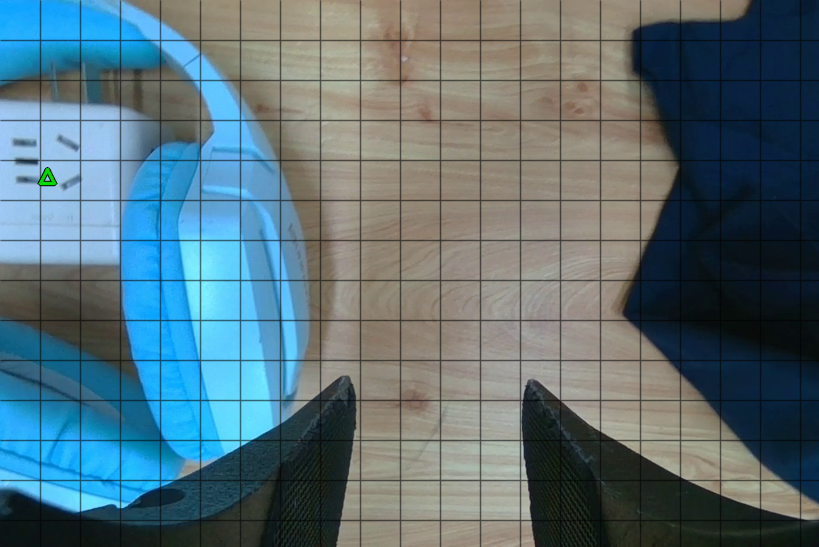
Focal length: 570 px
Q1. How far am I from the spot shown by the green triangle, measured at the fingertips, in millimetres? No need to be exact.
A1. around 164mm

